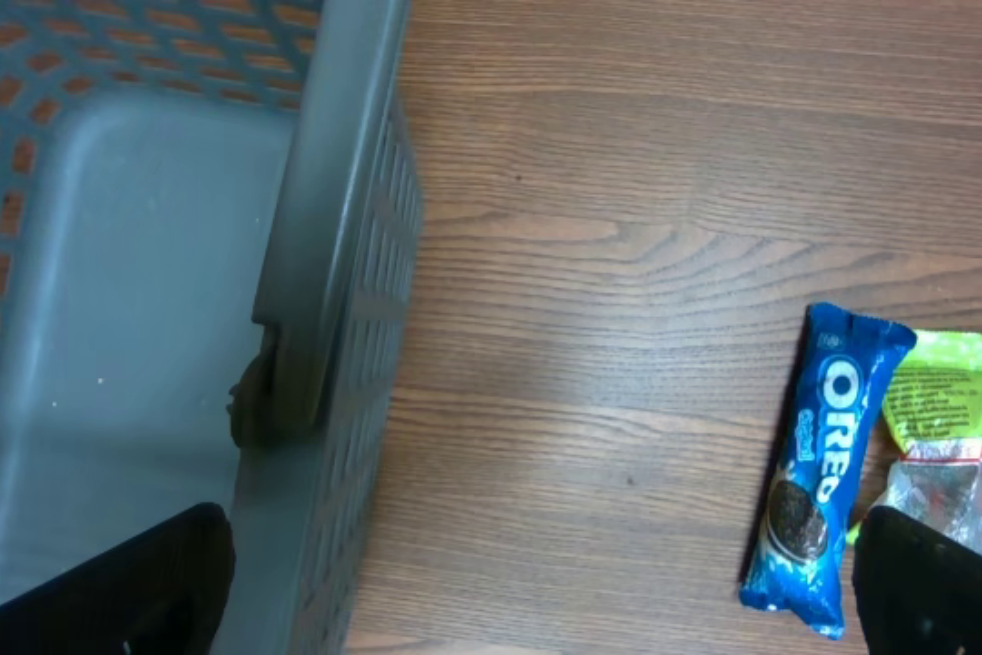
distance, fingertips to the basket at (188,219) - 0.380 metres.
gripper approach distance the Oreo pack at (857,344) - 0.253 metres.
